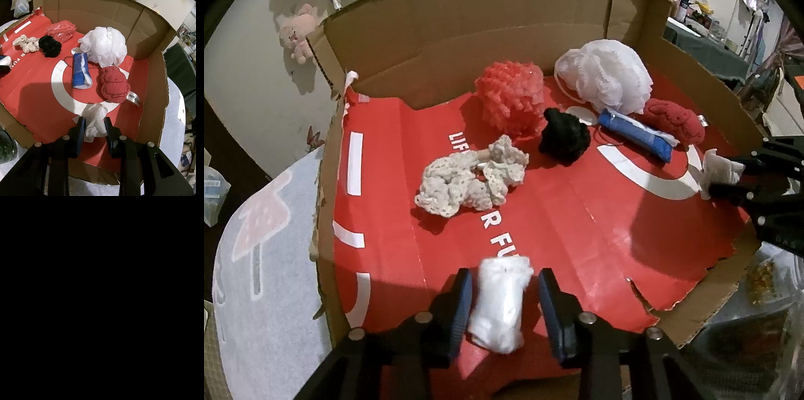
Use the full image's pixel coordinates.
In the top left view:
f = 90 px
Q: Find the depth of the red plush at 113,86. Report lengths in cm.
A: The red plush at 113,86 sits about 13.0 centimetres away.
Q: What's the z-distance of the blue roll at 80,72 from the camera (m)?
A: It's about 0.140 metres away.
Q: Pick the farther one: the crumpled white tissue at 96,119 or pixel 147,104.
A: I think pixel 147,104.
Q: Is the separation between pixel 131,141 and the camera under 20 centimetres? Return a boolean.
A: true
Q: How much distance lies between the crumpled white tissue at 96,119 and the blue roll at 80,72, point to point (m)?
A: About 0.079 metres apart.
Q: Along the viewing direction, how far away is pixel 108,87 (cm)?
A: Roughly 13.2 centimetres.
